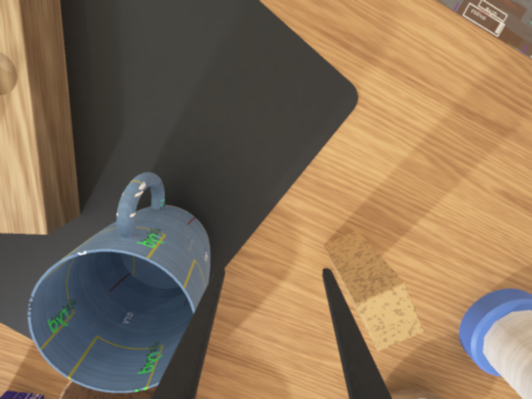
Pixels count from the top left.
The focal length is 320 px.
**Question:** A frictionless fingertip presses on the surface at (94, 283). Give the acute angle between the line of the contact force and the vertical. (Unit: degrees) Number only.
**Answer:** 86

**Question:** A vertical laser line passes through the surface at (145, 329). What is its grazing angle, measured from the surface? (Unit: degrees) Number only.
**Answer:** 3

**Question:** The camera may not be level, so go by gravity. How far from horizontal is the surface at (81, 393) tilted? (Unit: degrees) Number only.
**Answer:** 85

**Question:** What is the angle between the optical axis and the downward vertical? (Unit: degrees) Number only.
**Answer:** 15

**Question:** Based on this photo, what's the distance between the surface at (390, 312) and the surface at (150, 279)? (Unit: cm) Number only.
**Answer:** 20.9

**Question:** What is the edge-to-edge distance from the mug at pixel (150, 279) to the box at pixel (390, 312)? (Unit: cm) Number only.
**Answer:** 10.0

